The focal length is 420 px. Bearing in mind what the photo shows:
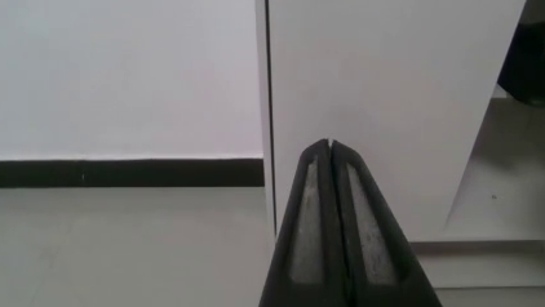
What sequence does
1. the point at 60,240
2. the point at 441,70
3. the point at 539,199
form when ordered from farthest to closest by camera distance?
the point at 60,240 > the point at 539,199 > the point at 441,70

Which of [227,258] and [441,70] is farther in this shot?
[227,258]

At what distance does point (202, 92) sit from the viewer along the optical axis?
0.842 metres

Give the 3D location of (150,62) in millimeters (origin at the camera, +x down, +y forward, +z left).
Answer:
(-168, 808, 225)

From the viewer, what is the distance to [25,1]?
74.7 cm

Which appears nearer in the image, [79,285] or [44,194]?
[79,285]

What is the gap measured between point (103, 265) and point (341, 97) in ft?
1.994

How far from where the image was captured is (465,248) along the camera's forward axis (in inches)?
31.88

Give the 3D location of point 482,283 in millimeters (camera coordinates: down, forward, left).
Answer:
(244, 760, -395)

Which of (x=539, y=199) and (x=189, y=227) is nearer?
(x=539, y=199)

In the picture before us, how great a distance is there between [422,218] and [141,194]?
62.0cm

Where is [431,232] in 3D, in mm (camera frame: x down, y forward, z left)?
(127, 659, -256)

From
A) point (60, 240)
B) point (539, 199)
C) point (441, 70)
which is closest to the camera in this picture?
point (441, 70)

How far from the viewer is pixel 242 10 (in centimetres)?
74.2

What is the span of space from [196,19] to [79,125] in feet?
1.148

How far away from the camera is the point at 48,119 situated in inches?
35.07

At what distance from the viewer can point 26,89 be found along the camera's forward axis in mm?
850

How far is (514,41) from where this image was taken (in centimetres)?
63.6

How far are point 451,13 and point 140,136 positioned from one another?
67.1 cm

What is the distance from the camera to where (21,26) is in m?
0.774

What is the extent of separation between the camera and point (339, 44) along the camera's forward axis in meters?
0.455

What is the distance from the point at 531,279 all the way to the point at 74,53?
3.129ft

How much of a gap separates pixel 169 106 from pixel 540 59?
65.5 centimetres
